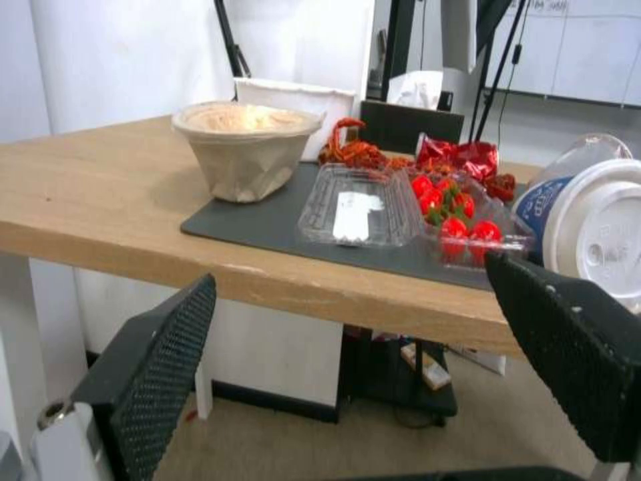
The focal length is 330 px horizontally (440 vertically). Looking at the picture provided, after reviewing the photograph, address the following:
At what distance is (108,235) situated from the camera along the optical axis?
0.865 ft

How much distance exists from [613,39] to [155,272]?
9.799ft

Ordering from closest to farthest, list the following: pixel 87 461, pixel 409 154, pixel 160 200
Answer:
pixel 87 461 → pixel 160 200 → pixel 409 154

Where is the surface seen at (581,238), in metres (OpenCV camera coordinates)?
(0.177, -0.005, 0.219)

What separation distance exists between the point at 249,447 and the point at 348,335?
50.1 centimetres

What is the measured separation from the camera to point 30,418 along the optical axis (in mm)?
453

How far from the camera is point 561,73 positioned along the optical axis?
2236 millimetres

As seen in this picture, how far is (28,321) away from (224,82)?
587 mm

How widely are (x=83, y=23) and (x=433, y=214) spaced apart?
98.3 cm

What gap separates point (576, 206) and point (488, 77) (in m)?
2.55

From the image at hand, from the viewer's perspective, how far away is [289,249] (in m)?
0.27

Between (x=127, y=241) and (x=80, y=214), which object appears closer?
(x=127, y=241)

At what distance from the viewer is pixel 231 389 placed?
111.0cm

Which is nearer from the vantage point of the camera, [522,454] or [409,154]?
[409,154]

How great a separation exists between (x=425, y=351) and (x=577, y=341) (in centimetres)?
132.1

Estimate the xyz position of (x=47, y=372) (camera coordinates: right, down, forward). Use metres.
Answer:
(-0.819, 0.278, 0.968)

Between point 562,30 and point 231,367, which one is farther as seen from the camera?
point 562,30

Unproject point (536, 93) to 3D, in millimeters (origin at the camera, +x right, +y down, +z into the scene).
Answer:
(1541, -828, 2303)

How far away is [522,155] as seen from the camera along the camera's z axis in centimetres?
270.5

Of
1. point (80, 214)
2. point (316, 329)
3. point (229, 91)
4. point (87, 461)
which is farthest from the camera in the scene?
point (316, 329)

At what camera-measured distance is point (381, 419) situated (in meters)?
1.13

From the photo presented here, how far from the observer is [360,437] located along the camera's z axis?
107.1 cm

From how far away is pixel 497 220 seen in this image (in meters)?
0.31
